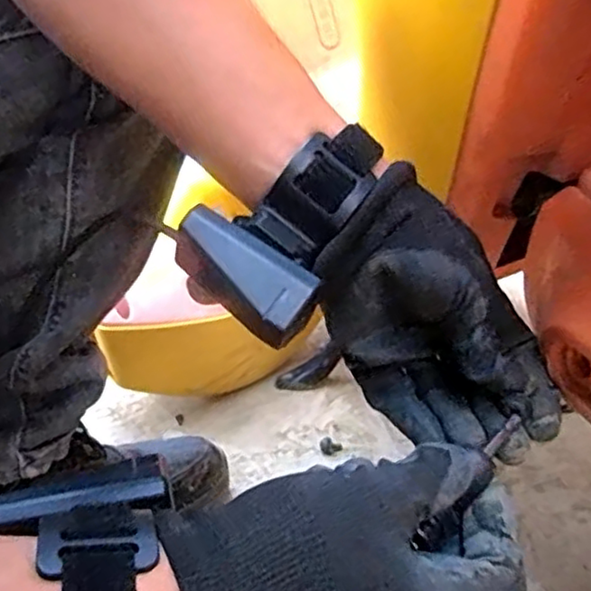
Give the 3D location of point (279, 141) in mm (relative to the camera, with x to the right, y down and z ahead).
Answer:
(-7, -65, 288)

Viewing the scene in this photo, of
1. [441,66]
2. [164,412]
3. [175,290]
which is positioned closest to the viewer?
[441,66]

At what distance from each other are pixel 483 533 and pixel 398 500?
0.157 feet

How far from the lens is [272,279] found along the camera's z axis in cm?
28.5

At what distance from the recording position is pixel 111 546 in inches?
7.60

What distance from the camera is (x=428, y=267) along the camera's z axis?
28.9 centimetres

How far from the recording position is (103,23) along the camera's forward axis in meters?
0.268

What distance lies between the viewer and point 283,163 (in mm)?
292

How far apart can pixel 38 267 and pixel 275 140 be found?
17.4cm

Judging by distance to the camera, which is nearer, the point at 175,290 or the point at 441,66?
the point at 441,66

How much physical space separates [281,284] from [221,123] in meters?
0.072

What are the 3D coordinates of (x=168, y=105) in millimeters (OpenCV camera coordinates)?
(-55, -81, 286)

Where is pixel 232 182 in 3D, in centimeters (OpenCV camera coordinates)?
(-2.9, -5.2, 30.6)

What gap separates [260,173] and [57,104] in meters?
0.119

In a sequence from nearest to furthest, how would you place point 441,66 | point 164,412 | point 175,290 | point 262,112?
point 262,112, point 441,66, point 175,290, point 164,412

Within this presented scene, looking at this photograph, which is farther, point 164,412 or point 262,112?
point 164,412

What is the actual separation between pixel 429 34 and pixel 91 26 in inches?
6.64

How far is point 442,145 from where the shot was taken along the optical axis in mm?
372

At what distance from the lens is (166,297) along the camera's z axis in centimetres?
61.4

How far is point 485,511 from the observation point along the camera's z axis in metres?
0.270

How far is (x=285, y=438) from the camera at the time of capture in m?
0.622

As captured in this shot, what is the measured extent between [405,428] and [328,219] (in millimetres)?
112

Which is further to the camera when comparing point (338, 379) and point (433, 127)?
point (338, 379)
